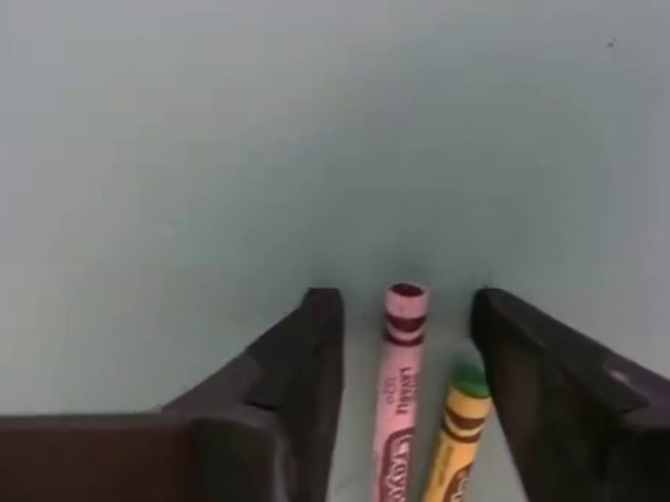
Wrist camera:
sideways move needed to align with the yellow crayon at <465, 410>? right 1.0 cm
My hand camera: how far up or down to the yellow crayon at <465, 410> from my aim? down 1.6 cm
